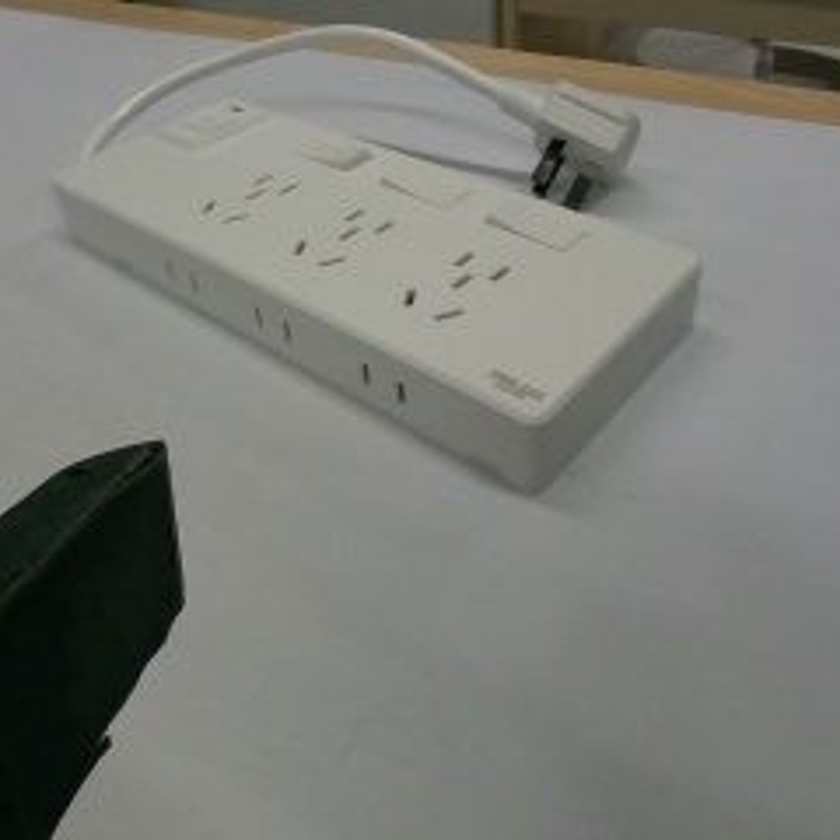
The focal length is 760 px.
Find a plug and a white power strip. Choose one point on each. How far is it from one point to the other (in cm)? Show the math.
Plug: pixel (586, 131), depth ~ 26.8 cm
White power strip: pixel (477, 306), depth ~ 20.3 cm
Difference in the image plane ~ 8.2 cm
Depth difference = 26.8 - 20.3 = 6.5 cm
Total distance = sqrt(difference in the image plane**2 + depth difference**2) = sqrt(8.2**2 + 6.5**2) = 10.5 cm
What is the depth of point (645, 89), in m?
0.421
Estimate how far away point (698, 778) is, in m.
0.138
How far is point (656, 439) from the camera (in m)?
0.200
